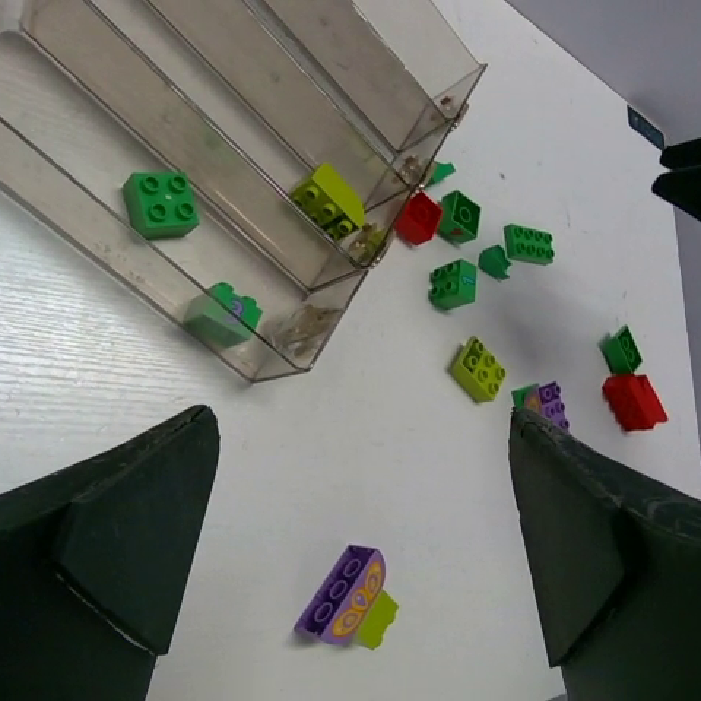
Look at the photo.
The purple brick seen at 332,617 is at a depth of 0.34m.
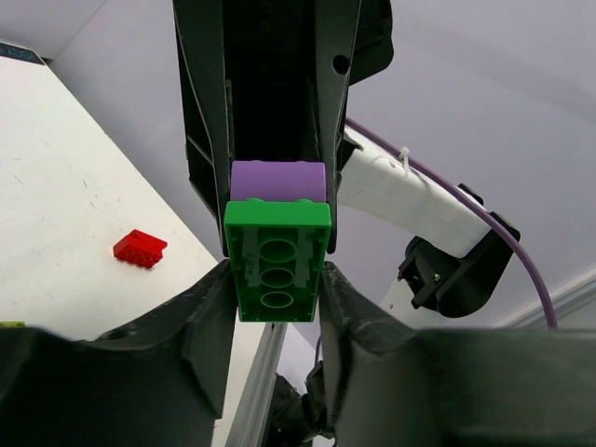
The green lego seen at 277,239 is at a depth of 0.11m.
